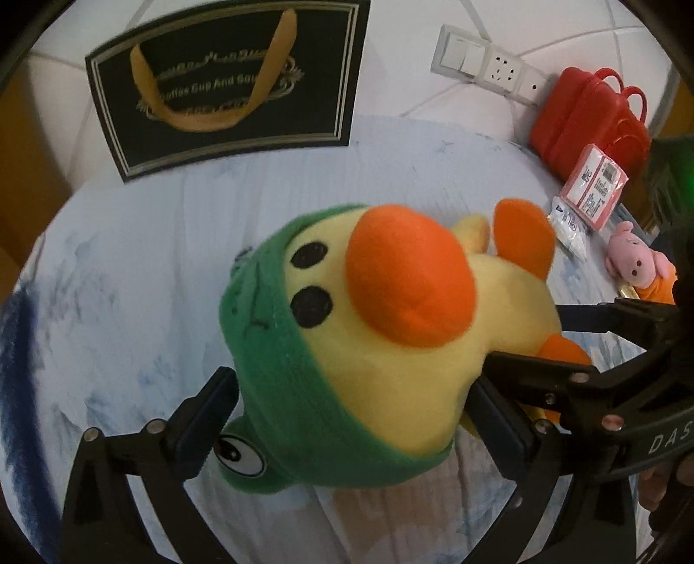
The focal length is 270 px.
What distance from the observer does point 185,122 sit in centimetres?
18.2

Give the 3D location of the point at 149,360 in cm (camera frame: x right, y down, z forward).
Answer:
(-12.3, 4.2, 13.0)

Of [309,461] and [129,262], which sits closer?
[309,461]

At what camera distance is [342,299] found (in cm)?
8.1

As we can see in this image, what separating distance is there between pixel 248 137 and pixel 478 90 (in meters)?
0.365

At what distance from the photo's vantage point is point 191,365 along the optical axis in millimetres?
134

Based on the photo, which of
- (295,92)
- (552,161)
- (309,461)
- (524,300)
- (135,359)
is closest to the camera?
(309,461)

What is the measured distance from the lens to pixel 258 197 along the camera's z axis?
211 millimetres

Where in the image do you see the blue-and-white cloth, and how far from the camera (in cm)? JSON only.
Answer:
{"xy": [130, 282], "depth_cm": 15.5}

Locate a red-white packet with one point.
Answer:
(594, 187)

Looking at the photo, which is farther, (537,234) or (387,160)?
(387,160)

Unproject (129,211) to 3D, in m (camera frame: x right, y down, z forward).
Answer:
(-0.216, -0.081, 0.192)

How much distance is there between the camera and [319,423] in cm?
7.0

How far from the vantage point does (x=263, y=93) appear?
0.184m

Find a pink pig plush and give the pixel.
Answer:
(633, 260)

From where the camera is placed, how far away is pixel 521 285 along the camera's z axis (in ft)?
0.346

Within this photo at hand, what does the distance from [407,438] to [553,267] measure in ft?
0.840

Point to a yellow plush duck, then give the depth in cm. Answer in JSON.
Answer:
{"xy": [391, 339], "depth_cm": 7.9}

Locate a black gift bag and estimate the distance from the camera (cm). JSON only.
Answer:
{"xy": [226, 87], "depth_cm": 16.9}

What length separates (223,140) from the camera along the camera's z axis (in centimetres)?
22.0

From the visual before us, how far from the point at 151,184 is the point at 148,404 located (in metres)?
0.226

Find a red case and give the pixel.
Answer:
(586,117)

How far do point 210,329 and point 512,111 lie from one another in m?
0.555
